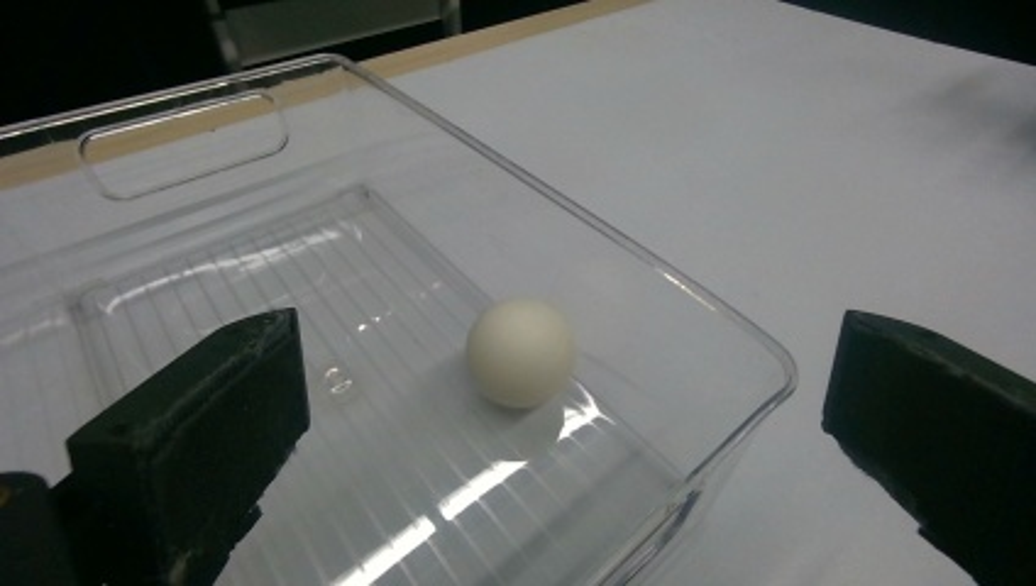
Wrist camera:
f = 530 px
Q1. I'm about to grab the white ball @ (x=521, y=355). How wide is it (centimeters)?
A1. 4.2 cm

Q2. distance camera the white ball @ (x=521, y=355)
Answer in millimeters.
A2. 192 mm

